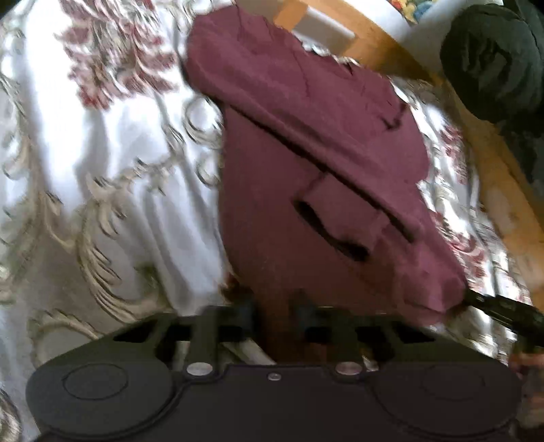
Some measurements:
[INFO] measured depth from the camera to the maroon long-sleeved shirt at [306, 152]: 252 millimetres
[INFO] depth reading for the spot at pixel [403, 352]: 63 millimetres
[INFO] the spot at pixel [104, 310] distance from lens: 106 millimetres
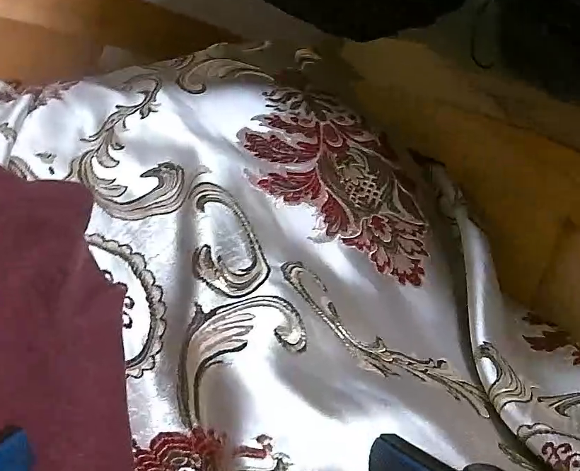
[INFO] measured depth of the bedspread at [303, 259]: 277 millimetres
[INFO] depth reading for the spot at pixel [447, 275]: 334 millimetres
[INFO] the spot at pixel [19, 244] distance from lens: 204 millimetres
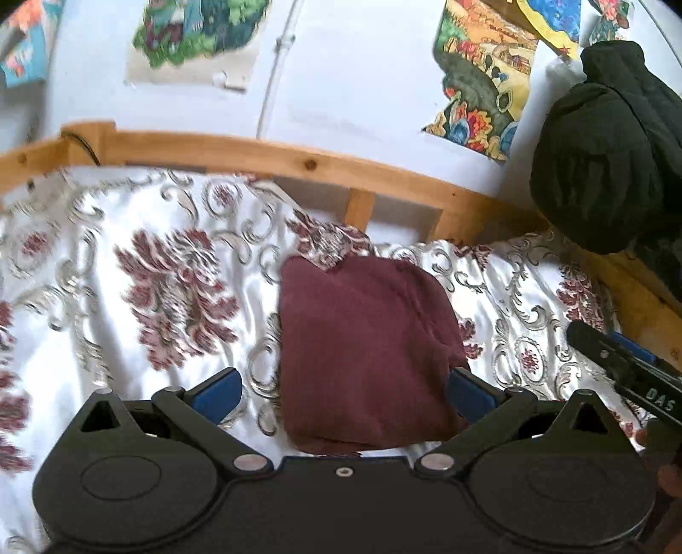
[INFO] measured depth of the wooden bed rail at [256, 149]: 485 millimetres
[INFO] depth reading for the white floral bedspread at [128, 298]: 264 millimetres
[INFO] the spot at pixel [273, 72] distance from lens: 473 millimetres
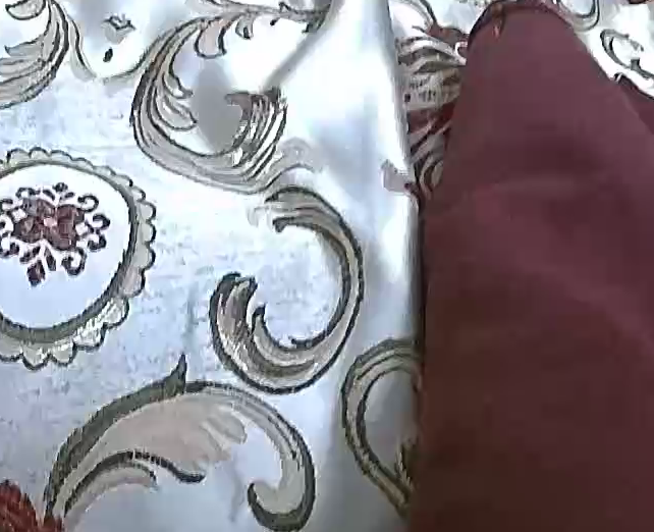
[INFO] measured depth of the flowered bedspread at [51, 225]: 211 millimetres
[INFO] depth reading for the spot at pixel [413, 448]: 211 millimetres
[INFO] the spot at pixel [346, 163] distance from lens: 260 millimetres
